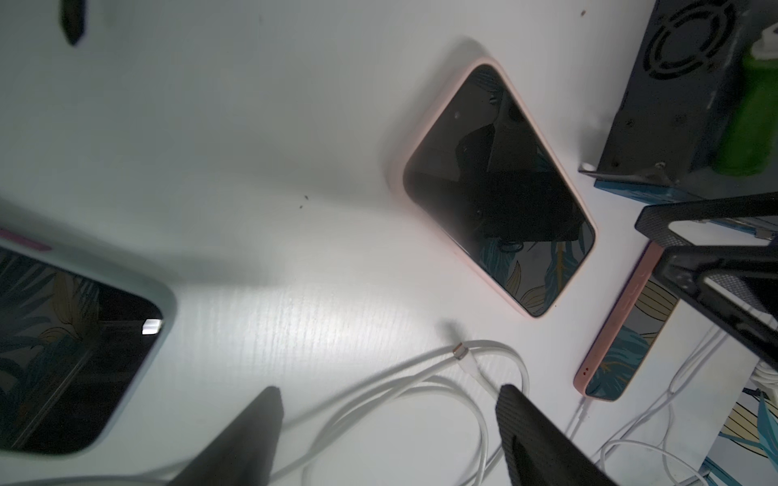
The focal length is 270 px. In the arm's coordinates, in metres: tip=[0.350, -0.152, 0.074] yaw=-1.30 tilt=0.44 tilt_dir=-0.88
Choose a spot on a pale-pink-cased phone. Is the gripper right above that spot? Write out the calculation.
Pale-pink-cased phone: at (447, 95)
Spot straight below the gripper: (346, 313)
Error right in the picture ≈ 0.053 m
Error up in the picture ≈ 0.101 m
Picture right, in the arm's axes = (cos(yaw), sin(yaw)) = (cos(-1.30), sin(-1.30)) = (0.267, -0.964)
Picture up, in the arm's axes = (-sin(yaw), cos(yaw)) = (0.964, 0.267)
Move = error right · picture right + error up · picture up = 0.053 · (0.267, -0.964) + 0.101 · (0.964, 0.267) = (0.112, -0.024) m
New position = tip + move = (0.350, -0.152) + (0.112, -0.024) = (0.462, -0.176) m
Length of the move = √(0.112² + (-0.024)²) = 0.115 m
Lined up (within 0.02 m)? 0.115 ≥ 0.02, so no
